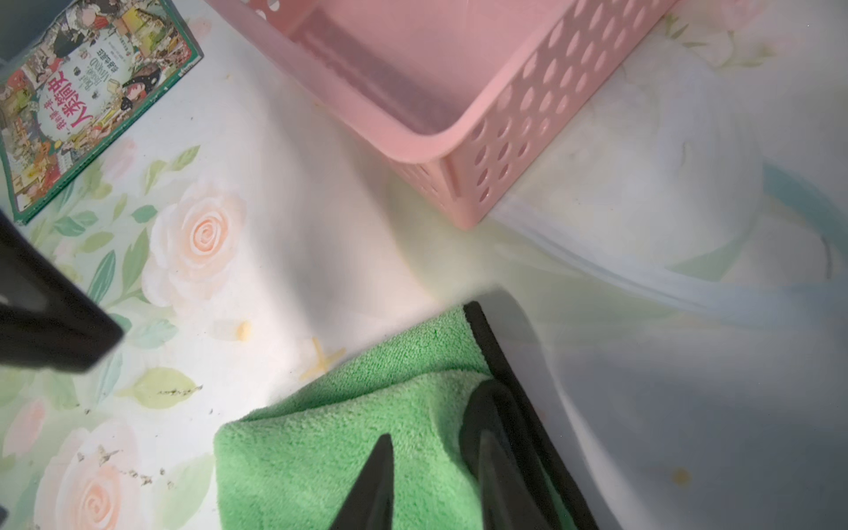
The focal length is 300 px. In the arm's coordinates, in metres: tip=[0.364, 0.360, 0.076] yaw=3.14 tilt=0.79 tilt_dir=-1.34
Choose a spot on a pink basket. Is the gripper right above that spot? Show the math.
Pink basket: at (457, 81)
Going straight down, the gripper lands at: (448, 424)
Gap right in the image ~ 0.007 m
Gap up in the image ~ 0.191 m
Image right, in the arm's axes = (cos(yaw), sin(yaw)) = (cos(3.14), sin(3.14)) = (-1.000, 0.002)
Image up, in the arm's axes = (-sin(yaw), cos(yaw)) = (-0.002, -1.000)
Move = gap right * image right + gap up * image up = 0.007 * (-1.000, 0.002) + 0.191 * (-0.002, -1.000) = (-0.007, -0.191) m
Target = tip + move = (0.364, 0.360) + (-0.007, -0.191) = (0.357, 0.169) m
Distance to move = sqrt((-0.007)**2 + (-0.191)**2) = 0.191 m
Lined up (within 0.02 m)? 0.191 >= 0.02, so no
